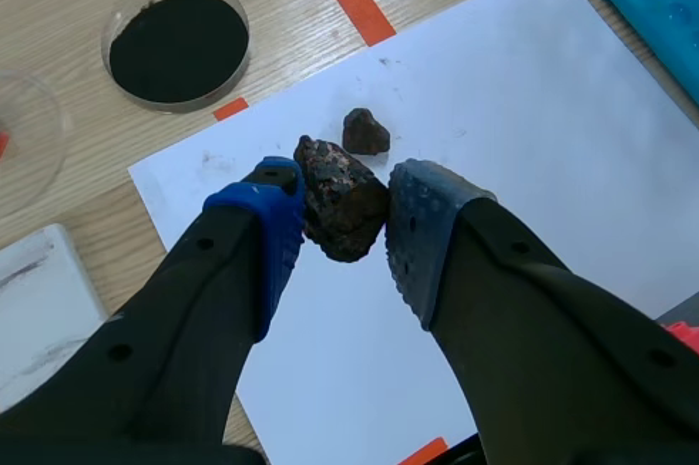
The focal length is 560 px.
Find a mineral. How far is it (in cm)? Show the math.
Location: (340, 208)
Edges: (336, 146), (354, 260)
Apparent span = √((354 - 336)² + (260 - 146)²) = 115 px
Actual span ≈ 2.8 cm
Depth = focal length × actual span / apparent span = 560 × 2.8 / 115 = 13.6 cm
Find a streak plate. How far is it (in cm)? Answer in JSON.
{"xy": [29, 317], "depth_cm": 27.2}
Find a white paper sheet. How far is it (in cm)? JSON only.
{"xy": [578, 169], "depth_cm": 30.9}
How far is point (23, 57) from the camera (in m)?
0.33
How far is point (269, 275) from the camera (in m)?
0.12
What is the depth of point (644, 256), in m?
0.29
